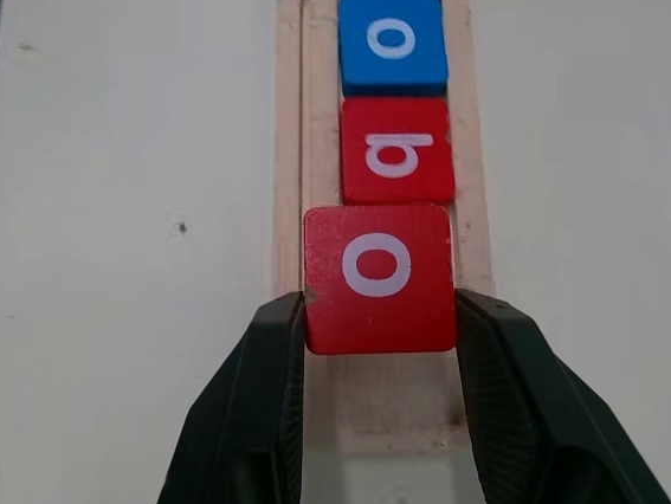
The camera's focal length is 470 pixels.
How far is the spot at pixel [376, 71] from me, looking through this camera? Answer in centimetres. 12.8
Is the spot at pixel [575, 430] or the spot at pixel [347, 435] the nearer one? spot at pixel [575, 430]
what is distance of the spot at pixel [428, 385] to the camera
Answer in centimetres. 11.7
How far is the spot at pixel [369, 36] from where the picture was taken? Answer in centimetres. 13.1
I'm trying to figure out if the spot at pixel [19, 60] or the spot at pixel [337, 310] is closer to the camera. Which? spot at pixel [337, 310]
